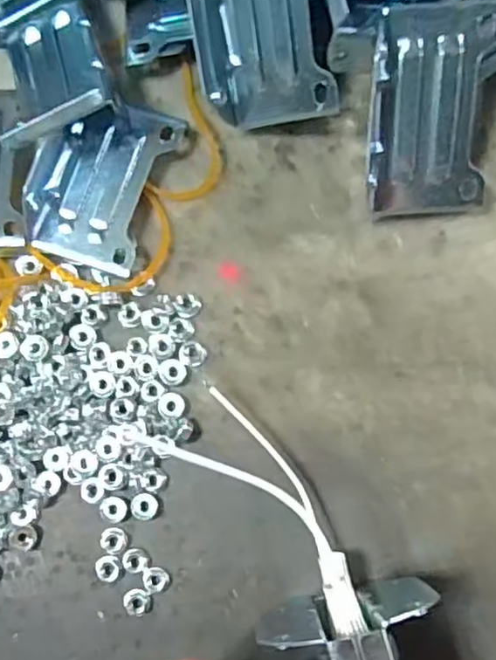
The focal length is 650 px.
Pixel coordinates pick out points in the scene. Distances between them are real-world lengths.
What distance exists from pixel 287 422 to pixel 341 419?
0.02 m

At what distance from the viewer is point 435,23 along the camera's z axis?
21.0cm

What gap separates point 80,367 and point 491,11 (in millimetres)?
163

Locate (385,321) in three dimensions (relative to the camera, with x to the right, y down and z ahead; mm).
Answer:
(45, -1, 225)

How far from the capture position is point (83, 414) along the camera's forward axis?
0.703 feet

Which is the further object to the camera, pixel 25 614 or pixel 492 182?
pixel 492 182

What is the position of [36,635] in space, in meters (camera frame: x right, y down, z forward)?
(-0.072, 0.104, 0.204)

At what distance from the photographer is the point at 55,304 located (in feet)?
0.74

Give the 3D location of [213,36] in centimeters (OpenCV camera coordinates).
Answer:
(-1.2, -9.2, 22.7)

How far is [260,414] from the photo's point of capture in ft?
0.72

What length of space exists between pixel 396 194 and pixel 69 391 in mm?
124

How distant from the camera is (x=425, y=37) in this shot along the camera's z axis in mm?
211

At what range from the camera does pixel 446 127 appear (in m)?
0.22

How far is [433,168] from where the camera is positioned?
0.722 ft

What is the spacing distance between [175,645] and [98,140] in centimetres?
17.3

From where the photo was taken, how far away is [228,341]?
225 millimetres

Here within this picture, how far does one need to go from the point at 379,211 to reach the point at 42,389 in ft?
0.41

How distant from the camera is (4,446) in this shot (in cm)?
21.0

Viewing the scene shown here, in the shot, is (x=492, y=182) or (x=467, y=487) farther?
(x=492, y=182)
